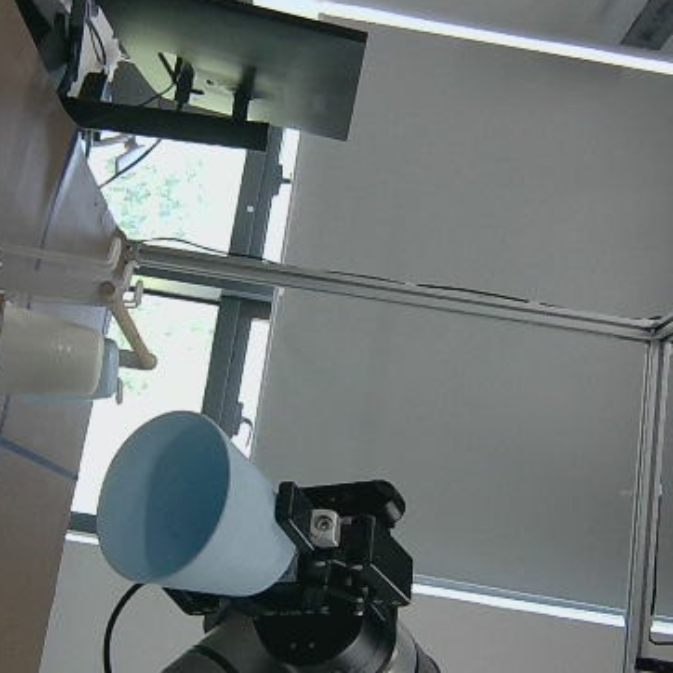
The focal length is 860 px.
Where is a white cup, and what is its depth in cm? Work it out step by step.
Pixel: (47, 356)
Endpoints: (43, 393), (55, 316)
Span in pixels = √((55 − 43)² + (393 − 316)²) = 78 px
Real span ≈ 6.6 cm
Distance from the camera = focal length × real span / span in pixels = 860 × 6.6 / 78 = 72.8 cm
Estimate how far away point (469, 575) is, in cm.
256.4
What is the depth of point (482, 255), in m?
2.760
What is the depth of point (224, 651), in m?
0.713
